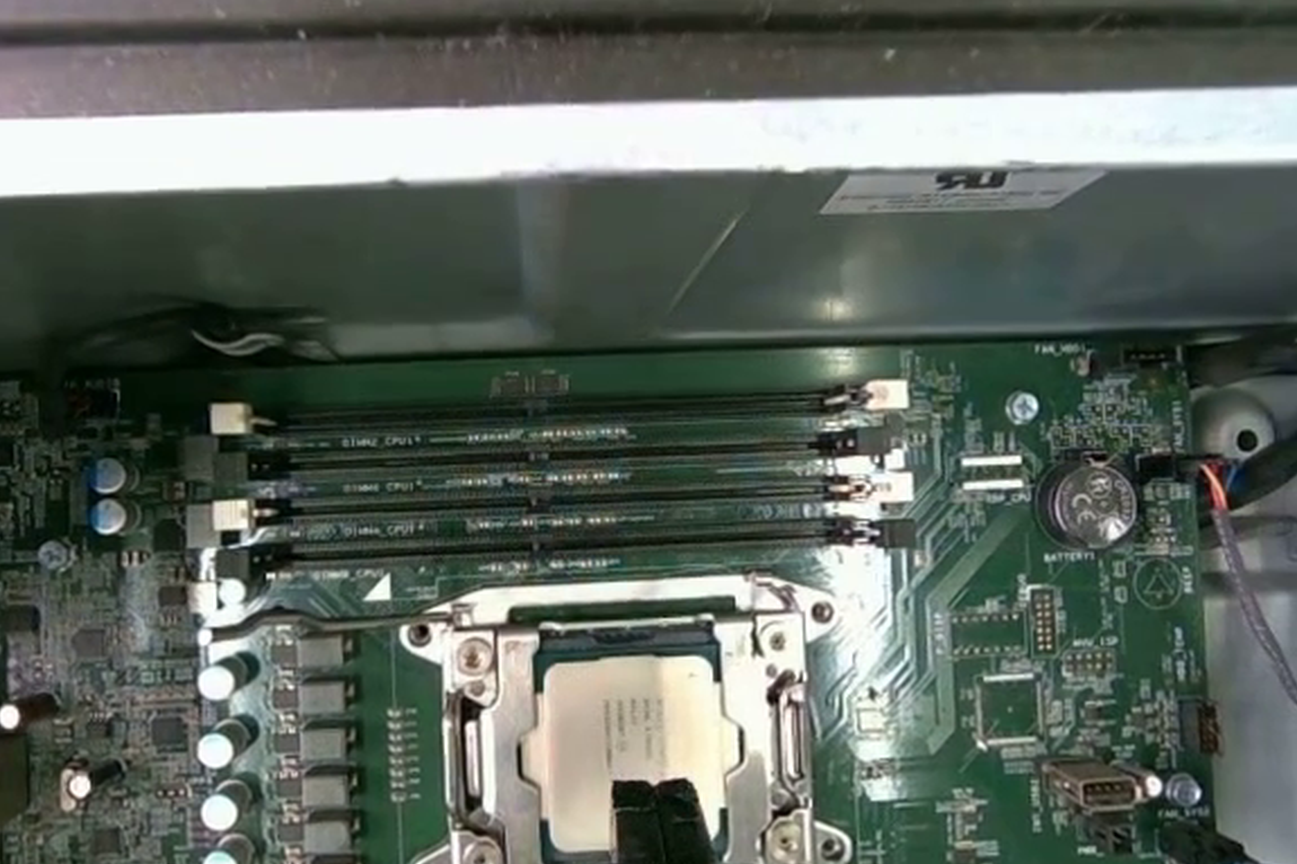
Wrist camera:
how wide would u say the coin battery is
The true width of the coin battery is 0.9 in.

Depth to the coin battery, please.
The estimated depth of the coin battery from the camera is 8.3 in.

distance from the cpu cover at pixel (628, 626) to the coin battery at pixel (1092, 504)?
Going straight from the cpu cover to the coin battery covers 4.5 in.

